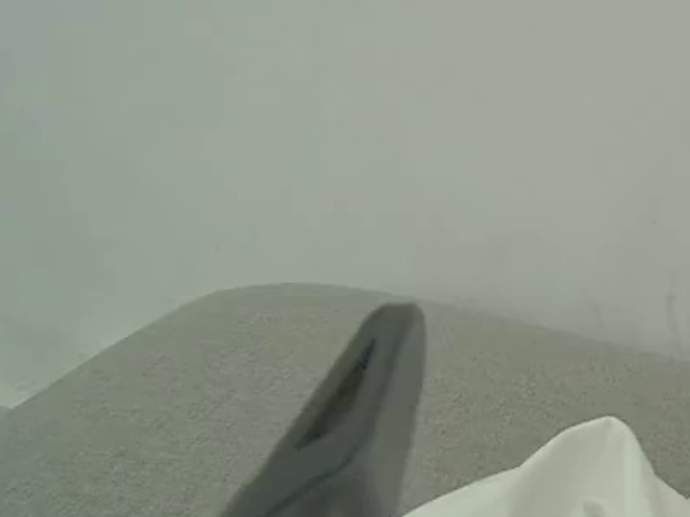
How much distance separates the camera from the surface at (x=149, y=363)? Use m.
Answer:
0.495 meters.
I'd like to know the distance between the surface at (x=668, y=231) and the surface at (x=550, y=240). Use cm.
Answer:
9.2 centimeters.
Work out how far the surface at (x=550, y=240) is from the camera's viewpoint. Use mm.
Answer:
631 millimeters.
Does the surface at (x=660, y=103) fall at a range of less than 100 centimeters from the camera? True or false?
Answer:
True.
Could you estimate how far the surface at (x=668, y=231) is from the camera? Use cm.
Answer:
58.2 centimeters.
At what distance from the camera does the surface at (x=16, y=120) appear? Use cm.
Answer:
81.6 centimeters.
